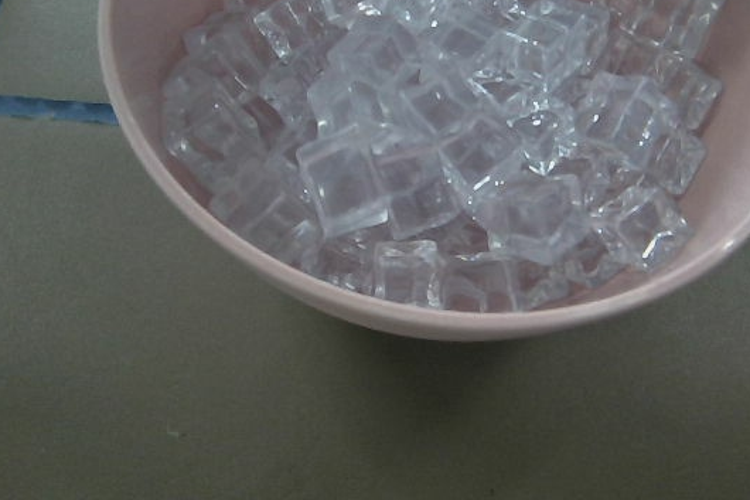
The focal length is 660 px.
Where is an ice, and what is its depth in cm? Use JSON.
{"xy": [408, 266], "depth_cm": 18.7}
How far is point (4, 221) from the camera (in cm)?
24.9
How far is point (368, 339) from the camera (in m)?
0.235
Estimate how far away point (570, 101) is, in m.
0.221
